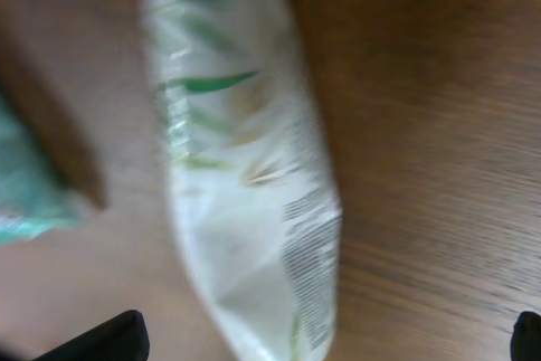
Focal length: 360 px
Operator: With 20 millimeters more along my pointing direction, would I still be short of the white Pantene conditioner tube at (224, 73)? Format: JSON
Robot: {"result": true}
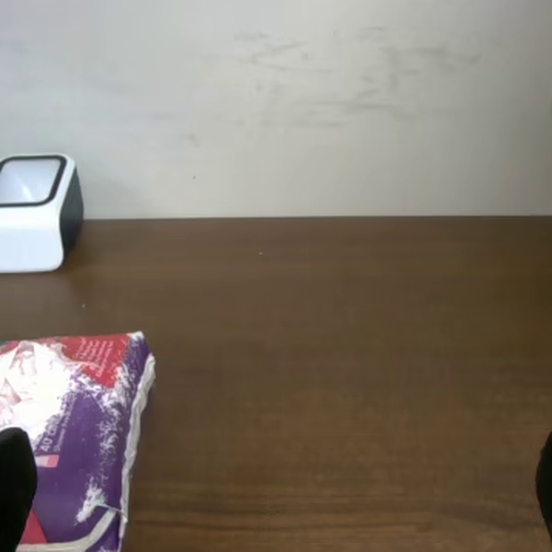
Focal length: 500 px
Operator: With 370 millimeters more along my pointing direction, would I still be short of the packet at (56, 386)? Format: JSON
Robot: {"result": false}
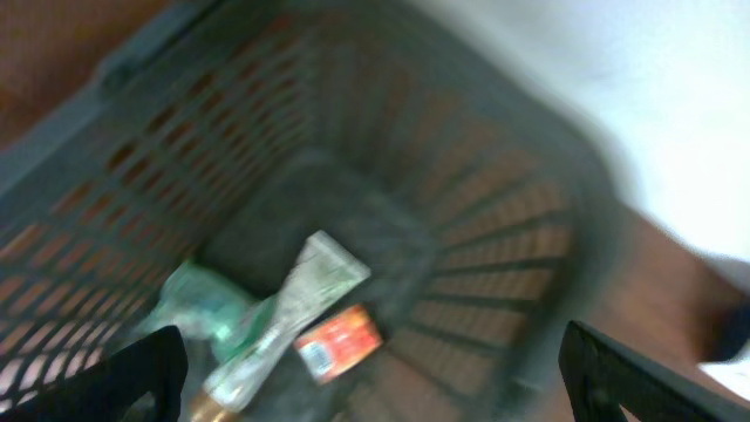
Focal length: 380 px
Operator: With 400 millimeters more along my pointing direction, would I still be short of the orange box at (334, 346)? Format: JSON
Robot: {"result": false}
